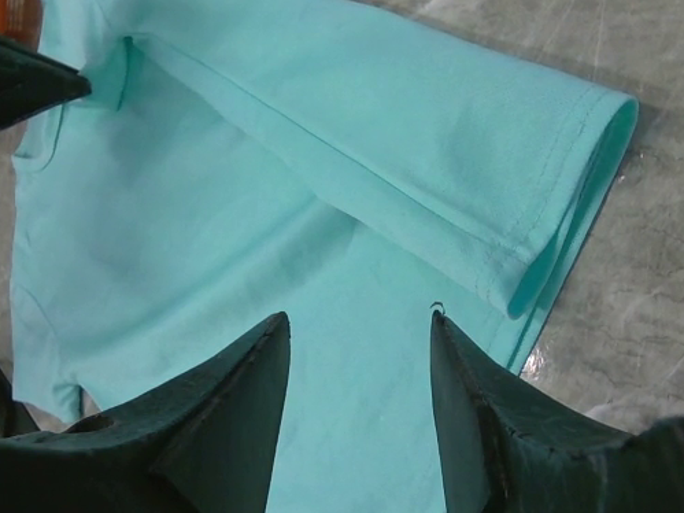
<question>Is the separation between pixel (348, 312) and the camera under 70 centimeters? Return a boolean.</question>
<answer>true</answer>
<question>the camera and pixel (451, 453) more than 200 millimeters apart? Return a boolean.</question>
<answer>false</answer>
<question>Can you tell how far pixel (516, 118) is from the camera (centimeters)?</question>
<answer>21 centimeters</answer>
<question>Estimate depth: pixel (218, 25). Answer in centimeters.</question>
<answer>34 centimeters</answer>
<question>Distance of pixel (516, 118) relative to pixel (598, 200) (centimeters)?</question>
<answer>4 centimeters</answer>
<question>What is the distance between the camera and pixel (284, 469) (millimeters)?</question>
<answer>325 millimeters</answer>
